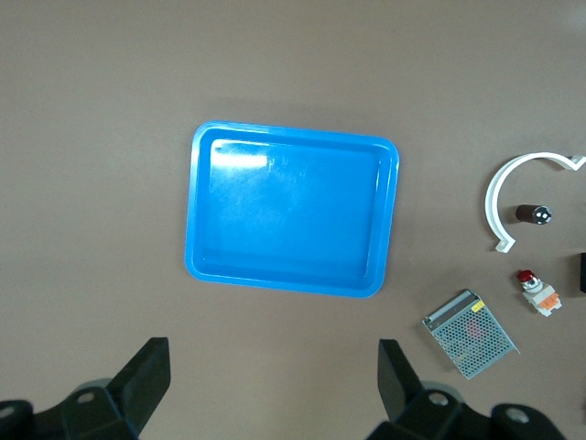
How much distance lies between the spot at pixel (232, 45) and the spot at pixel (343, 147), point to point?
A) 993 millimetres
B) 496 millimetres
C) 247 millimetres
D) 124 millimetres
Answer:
C) 247 millimetres
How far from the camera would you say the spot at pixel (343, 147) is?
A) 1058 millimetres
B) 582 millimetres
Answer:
B) 582 millimetres
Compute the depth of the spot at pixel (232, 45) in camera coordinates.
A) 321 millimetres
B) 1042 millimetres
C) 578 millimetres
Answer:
C) 578 millimetres
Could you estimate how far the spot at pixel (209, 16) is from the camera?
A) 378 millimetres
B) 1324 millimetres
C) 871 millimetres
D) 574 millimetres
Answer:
D) 574 millimetres
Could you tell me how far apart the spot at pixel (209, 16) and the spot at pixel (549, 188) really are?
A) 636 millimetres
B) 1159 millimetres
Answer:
A) 636 millimetres
